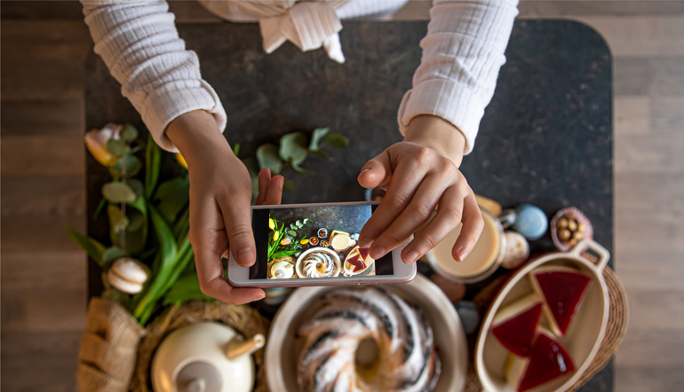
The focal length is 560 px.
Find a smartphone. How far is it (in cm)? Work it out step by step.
Pixel: (315, 247)
Opposite edges: (230, 254), (415, 265)
Size in the image = sqrt((415 - 230)^2 + (265 - 254)^2) = 185 px
Real size: about 13.7 cm
Distance from the camera = focal length * real size / size in the image = 560 * 13.7 / 185 = 41.5 cm
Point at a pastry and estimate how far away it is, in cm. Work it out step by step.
Pixel: (560, 294)
Opposite edges: (557, 267), (563, 334)
Size in the image = sqrt((563 - 557)^2 + (334 - 267)^2) = 67 px
Real size: about 7.7 cm
Distance from the camera = focal length * real size / size in the image = 560 * 7.7 / 67 = 64.4 cm
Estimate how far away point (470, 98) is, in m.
0.396
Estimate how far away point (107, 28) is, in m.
0.390
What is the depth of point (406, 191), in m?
0.363
